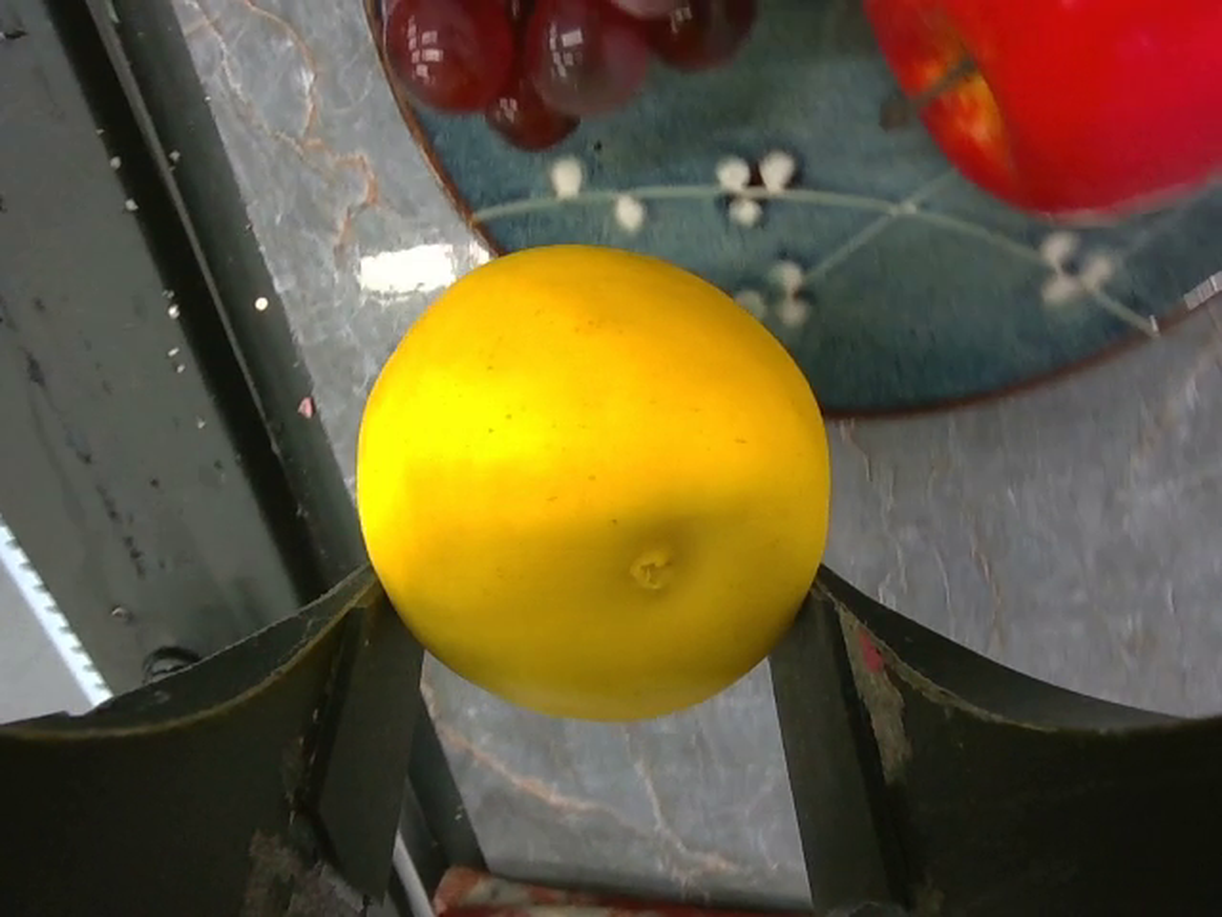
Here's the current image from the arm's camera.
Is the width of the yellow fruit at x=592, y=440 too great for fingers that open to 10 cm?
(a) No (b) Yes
(a) No
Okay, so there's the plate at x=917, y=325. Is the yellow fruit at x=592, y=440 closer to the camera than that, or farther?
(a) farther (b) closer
(b) closer
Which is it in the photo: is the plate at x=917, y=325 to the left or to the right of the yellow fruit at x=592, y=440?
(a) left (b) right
(b) right
